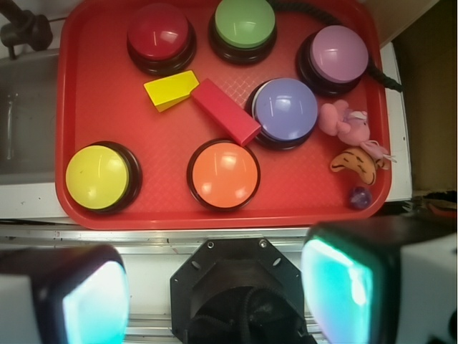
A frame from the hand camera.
Q: To grasp the ball, what opening width is needed? (Unit: centimeters)
A: 2.5 cm
Q: What's the depth of the ball in this frame? (Unit: centimeters)
A: 27.8 cm
